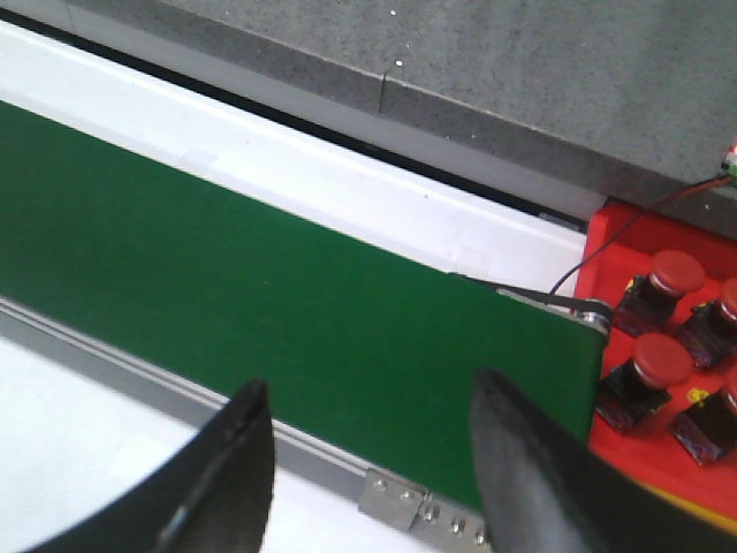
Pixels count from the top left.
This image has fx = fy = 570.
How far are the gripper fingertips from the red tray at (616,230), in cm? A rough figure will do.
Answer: About 45 cm
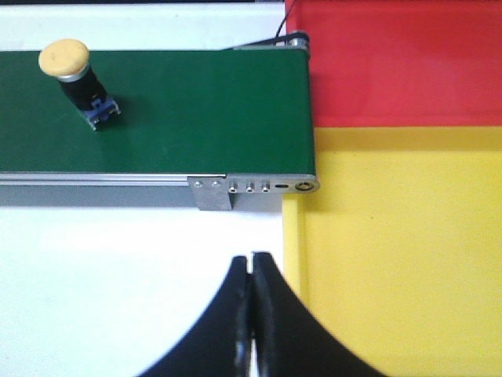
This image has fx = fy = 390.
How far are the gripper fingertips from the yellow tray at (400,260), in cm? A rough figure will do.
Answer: About 28 cm
